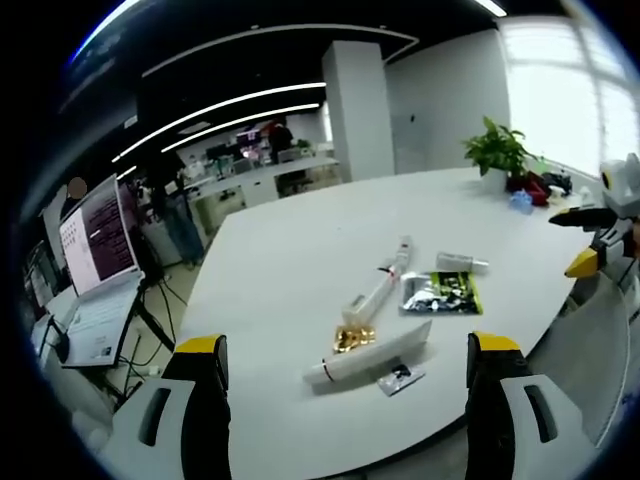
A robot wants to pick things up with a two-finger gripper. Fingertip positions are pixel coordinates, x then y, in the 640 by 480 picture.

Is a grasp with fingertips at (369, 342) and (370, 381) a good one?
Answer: Yes

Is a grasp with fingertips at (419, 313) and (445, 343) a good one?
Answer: No

